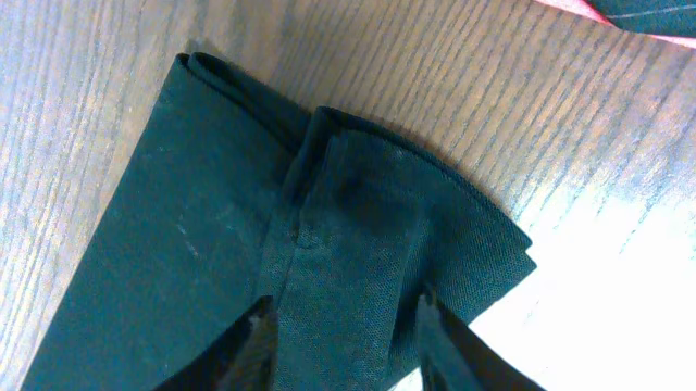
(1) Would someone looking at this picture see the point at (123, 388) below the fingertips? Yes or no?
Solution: Yes.
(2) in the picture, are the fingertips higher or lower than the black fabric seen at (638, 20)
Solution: Lower.
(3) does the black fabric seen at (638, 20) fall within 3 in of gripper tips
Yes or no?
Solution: No.
